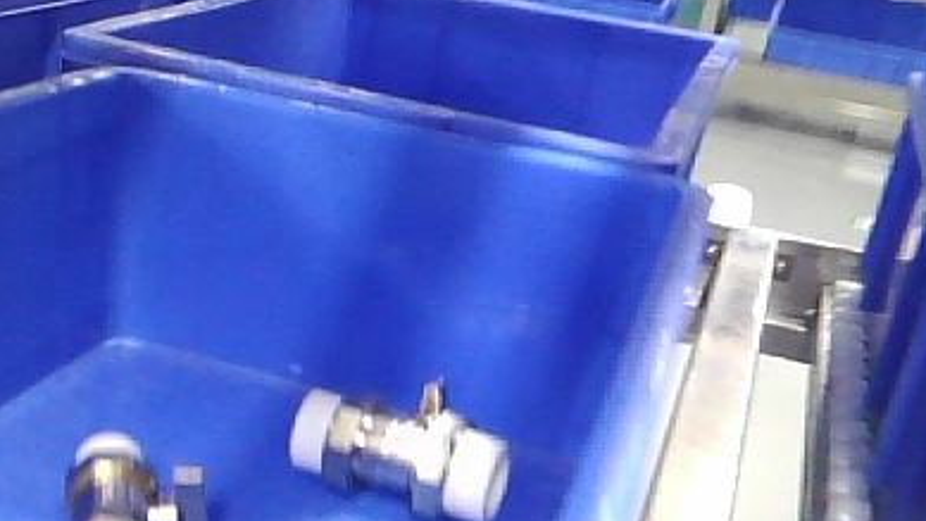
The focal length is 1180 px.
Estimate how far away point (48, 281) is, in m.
0.60
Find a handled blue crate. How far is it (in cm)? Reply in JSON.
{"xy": [484, 67], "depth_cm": 103.8}
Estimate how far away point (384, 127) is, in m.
0.60
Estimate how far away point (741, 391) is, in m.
0.68
